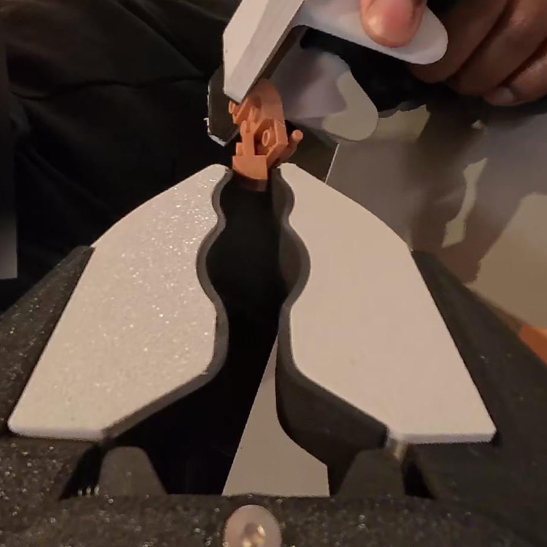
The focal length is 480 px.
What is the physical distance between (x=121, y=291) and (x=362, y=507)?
0.167 ft

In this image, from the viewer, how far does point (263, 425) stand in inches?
9.97

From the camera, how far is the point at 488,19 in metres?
0.16

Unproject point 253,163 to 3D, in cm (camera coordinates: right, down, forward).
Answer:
(-0.6, -3.2, 13.1)

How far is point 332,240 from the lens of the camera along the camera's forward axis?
0.322 feet

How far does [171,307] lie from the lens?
0.08m

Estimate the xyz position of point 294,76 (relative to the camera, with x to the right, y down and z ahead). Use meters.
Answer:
(0.007, -0.075, 0.174)

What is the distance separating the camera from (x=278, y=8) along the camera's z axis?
0.403ft

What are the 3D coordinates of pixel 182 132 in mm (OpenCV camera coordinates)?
(-65, -100, 322)

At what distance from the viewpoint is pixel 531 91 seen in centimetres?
18.5

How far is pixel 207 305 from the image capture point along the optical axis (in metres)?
0.08

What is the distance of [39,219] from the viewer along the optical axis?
26.3 cm

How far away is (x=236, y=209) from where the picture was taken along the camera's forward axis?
32.9 centimetres
